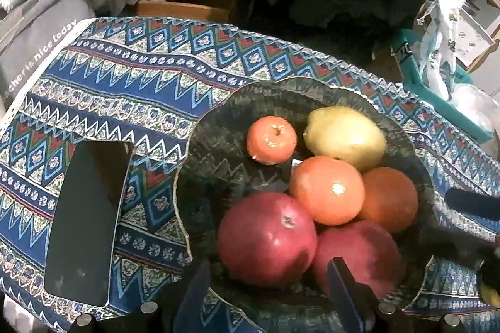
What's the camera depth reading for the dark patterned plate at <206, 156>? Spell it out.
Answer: twenty-three centimetres
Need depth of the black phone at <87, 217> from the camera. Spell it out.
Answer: seventeen centimetres
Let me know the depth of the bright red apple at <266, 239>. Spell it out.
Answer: fifteen centimetres
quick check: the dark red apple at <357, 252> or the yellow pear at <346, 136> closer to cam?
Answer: the dark red apple
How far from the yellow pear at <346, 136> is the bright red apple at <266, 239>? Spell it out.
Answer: twelve centimetres
